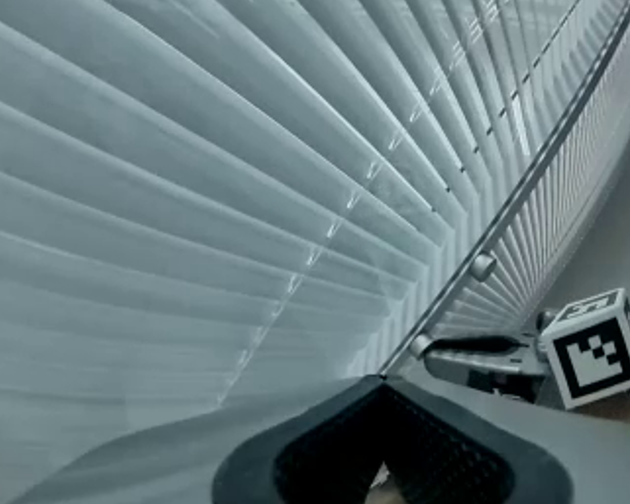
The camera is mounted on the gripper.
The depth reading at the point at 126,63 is 10.0 centimetres.
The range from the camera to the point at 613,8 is 18.9 centimetres.
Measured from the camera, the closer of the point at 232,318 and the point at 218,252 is the point at 218,252.
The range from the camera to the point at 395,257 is 26.9 centimetres.
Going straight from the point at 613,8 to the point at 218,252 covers 53.8 centimetres.
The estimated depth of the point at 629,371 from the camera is 13.1 centimetres.
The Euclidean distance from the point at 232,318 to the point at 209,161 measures 11.2 centimetres.
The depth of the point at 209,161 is 14.3 centimetres.
